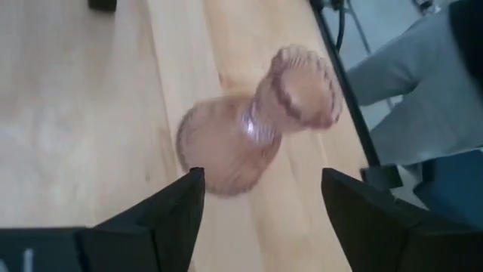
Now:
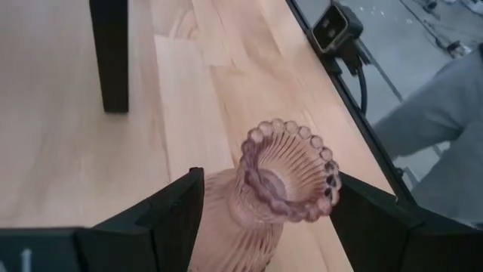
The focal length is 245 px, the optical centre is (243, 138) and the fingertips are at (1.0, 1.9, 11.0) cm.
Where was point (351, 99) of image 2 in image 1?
[329, 34]
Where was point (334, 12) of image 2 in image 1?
out of view
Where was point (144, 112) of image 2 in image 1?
[131, 14]
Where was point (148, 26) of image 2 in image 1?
out of view
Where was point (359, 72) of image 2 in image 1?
[340, 8]
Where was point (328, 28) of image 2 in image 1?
out of view
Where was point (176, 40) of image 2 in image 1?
out of view
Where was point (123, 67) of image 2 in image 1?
out of view
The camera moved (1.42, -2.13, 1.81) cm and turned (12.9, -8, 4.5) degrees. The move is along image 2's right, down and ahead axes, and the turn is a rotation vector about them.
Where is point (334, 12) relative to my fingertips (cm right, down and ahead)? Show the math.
Same point in image 1: out of view, so can't triangulate
Depth by eye: about 28.1 cm
Right of the camera: about 10.6 cm
Down from the camera: about -14.6 cm
Offset = (right, down, depth) - fingertips = (10.6, -14.6, 28.1) - (1.0, 1.9, 11.0) = (9.6, -16.5, 17.1) cm
Between the fingers? no
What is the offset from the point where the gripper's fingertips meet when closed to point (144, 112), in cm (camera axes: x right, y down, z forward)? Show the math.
Same point in image 1: (131, 14)
Lens distortion: small
Corrected for the turn = (131, 14) rotated by (-12.9, 8, -4.5) degrees = (171, 88)
Parallax in x = 171 - 144 = 27 px
Pixels from centre = 171 - 243 = -72 px
Depth = (focal length * move right - pixels from centre * move ahead) / parallax = (245 * 1.42 - (-72) * 1.81) / 27 = (347.9 - (-130.32)) / 27 = 478.22 / 27 = 17.7 cm
Right of the camera = (x - centre x) * depth / focal length = (144 - 243) * 17.7 / 245 = -7.2 cm
Down from the camera = (y - centre y) * depth / focal length = (112 - 138) * 17.7 / 245 = -1.9 cm
Offset = (right, down, depth) - fingertips = (-7.2, -1.9, 17.7) - (1.0, 1.9, 11.0) = (-8.2, -3.8, 6.7) cm
Between the fingers? no
